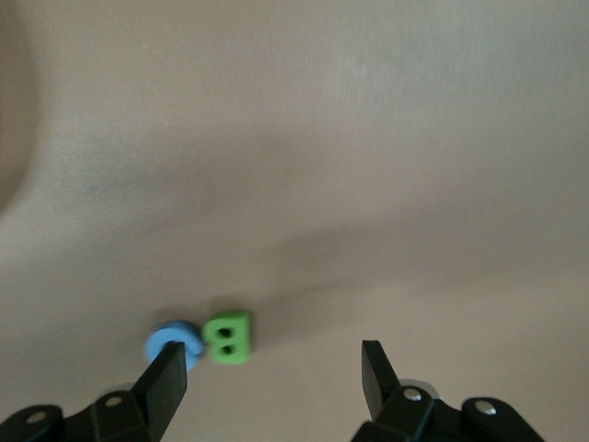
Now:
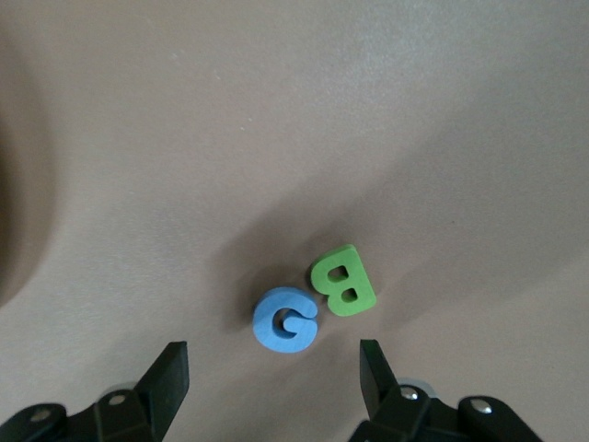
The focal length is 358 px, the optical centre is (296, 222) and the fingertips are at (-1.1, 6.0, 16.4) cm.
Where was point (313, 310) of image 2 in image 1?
[197, 350]
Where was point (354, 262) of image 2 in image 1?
[241, 329]
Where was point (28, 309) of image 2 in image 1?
out of view
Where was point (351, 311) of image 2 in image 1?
[223, 361]
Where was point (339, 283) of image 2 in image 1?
[222, 339]
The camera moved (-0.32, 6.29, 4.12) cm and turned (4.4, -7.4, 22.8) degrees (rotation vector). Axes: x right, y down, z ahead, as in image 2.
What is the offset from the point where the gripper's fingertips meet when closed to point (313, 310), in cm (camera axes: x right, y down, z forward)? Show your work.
Match in image 1: (197, 350)
Lens distortion: small
Corrected for the turn = (197, 350) rotated by (-4.4, 7.4, -22.8) degrees = (305, 399)
Parallax in y = 399 - 310 = 89 px
Pixels from centre = 399 - 222 = 177 px
Depth = (focal length · move down - pixels from centre · move ahead) / parallax = (358 · 6.29 - 177 · 4.12) / 89 = (2251.82 - 729.24) / 89 = 1522.58 / 89 = 17.1 cm
Right of the camera = (x - centre x) · depth / focal length = (313 - 296) · 17.1 / 358 = 0.8 cm
Down from the camera = (y - centre y) · depth / focal length = (310 - 222) · 17.1 / 358 = 4.2 cm
From the fingertips = (right, down, depth) - fingertips = (0.8, 4.2, 17.1) - (-1.1, 6.0, 16.4) = (1.9, -1.8, 0.7) cm
Is that point where the fingertips would close? maybe
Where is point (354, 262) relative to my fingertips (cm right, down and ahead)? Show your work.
Match in image 1: (241, 329)
Lens distortion: small
Corrected for the turn = (241, 329) rotated by (-4.4, 7.4, -22.8) degrees = (338, 363)
Parallax in y = 363 - 262 = 101 px
Pixels from centre = 363 - 222 = 141 px
Depth = (focal length · move down - pixels from centre · move ahead) / parallax = (358 · 6.29 - 141 · 4.12) / 101 = (2251.82 - 580.92) / 101 = 1670.9 / 101 = 16.5 cm
Right of the camera = (x - centre x) · depth / focal length = (354 - 296) · 16.5 / 358 = 2.7 cm
Down from the camera = (y - centre y) · depth / focal length = (262 - 222) · 16.5 / 358 = 1.8 cm
From the fingertips = (right, down, depth) - fingertips = (2.7, 1.8, 16.5) - (-1.1, 6.0, 16.4) = (3.8, -4.2, 0.1) cm
Is that point where the fingertips would close? no
